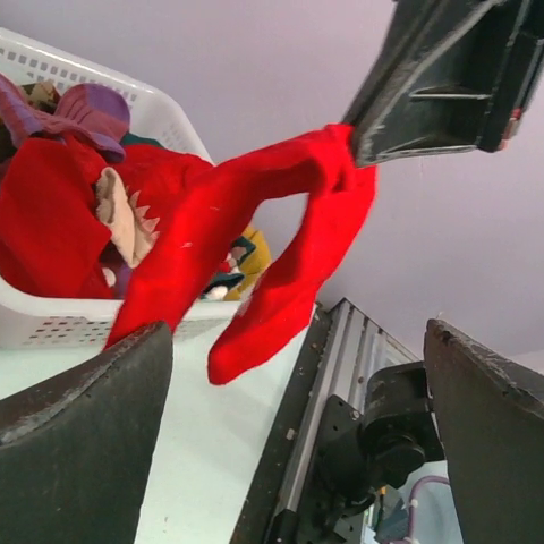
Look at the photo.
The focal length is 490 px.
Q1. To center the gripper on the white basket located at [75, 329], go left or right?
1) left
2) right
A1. 1

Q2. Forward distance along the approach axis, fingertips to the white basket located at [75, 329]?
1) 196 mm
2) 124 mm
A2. 2

